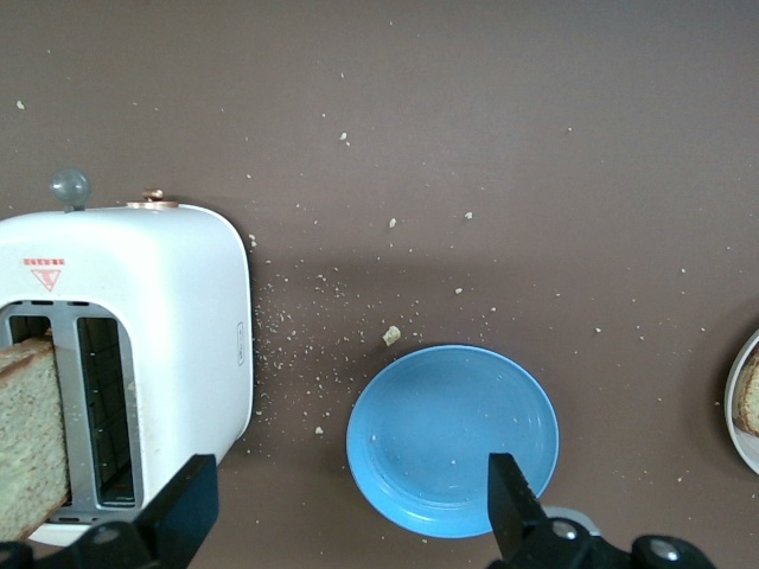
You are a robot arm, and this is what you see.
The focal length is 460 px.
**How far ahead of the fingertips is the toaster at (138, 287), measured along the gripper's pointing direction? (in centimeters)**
10.8 cm

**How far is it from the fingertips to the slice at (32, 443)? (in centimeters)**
22.4 cm

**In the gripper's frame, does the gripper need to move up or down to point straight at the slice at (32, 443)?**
down

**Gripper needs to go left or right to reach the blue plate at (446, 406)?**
right

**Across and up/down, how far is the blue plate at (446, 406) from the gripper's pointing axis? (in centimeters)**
7.0 cm to the right, 7.3 cm down

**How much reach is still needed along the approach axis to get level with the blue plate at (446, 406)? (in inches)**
10.6 in

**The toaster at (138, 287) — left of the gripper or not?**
yes

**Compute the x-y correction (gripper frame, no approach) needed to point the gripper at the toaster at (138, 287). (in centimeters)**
13.4 cm to the left, 5.4 cm up

